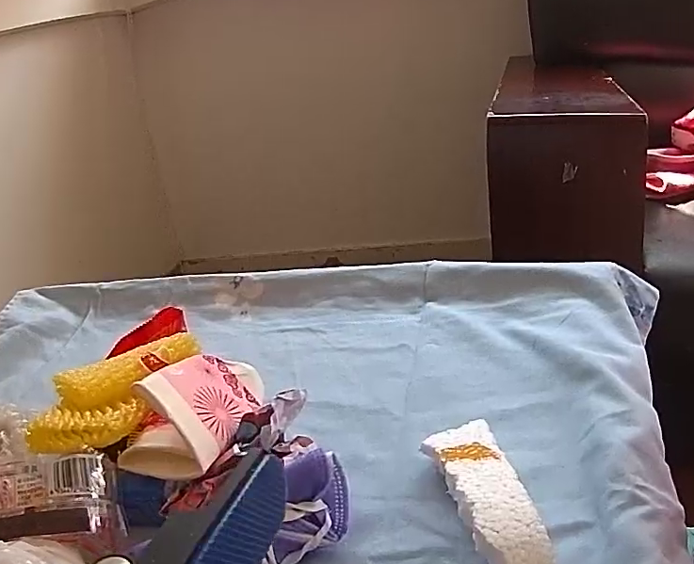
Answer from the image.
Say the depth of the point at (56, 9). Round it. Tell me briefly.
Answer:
I'd estimate 110 cm.
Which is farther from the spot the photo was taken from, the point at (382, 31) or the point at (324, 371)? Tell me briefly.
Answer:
It's the point at (382, 31).
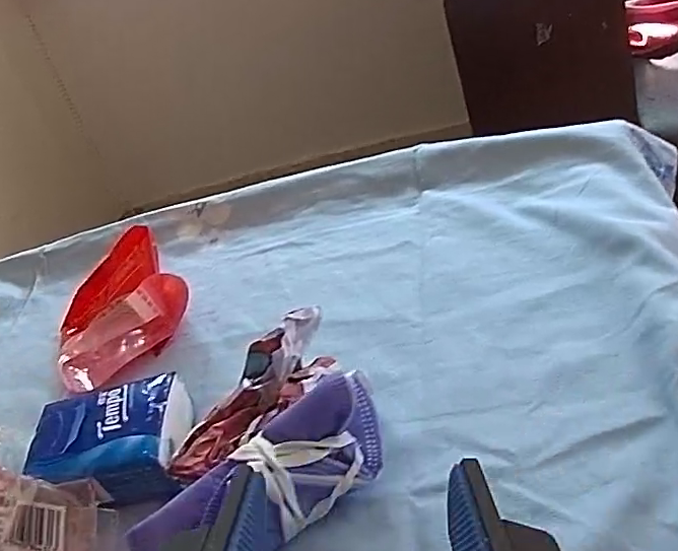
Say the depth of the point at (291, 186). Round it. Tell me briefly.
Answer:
I'd estimate 40 cm.
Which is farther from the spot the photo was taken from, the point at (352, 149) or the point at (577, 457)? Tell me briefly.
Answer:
It's the point at (352, 149).
